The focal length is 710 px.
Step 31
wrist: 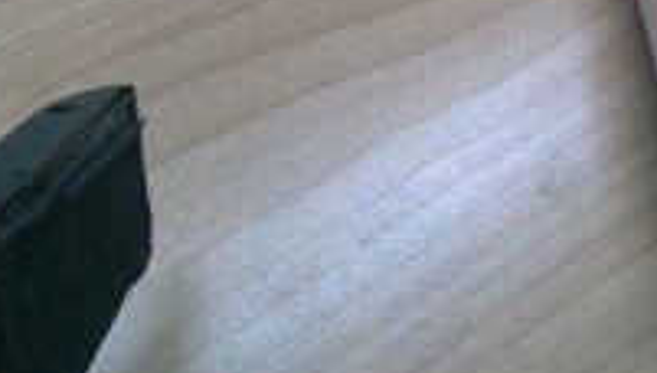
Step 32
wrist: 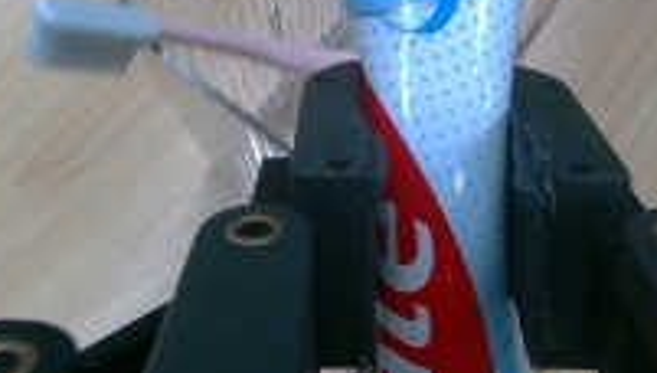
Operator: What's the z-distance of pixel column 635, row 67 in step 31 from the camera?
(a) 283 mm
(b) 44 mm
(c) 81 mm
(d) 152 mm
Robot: (d) 152 mm
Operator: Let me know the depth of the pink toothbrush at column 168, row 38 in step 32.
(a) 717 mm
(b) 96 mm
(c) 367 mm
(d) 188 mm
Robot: (d) 188 mm
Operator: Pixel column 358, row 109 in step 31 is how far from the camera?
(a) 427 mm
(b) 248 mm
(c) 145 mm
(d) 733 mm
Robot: (c) 145 mm
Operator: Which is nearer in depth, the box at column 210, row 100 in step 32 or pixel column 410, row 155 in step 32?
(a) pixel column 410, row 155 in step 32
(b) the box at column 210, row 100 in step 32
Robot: (a) pixel column 410, row 155 in step 32
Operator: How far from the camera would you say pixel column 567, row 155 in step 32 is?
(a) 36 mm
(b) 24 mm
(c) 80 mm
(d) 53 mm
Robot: (c) 80 mm
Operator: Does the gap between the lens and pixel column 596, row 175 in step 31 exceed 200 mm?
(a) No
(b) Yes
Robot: (a) No
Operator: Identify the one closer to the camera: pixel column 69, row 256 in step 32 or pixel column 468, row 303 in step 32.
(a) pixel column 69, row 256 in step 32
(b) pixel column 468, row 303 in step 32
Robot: (b) pixel column 468, row 303 in step 32
